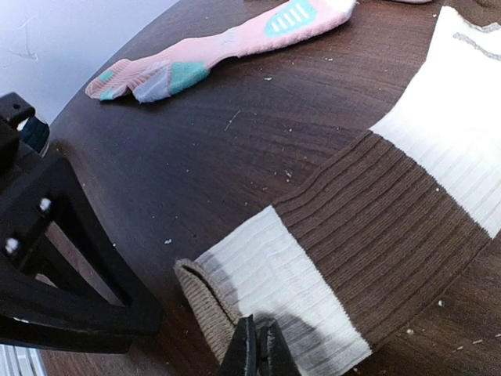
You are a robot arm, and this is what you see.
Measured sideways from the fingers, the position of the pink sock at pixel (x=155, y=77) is 103 mm left.
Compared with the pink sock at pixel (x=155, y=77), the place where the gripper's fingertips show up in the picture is lower.
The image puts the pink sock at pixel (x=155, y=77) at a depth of 241 mm.
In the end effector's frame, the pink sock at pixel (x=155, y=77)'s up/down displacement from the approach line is 91 mm up.
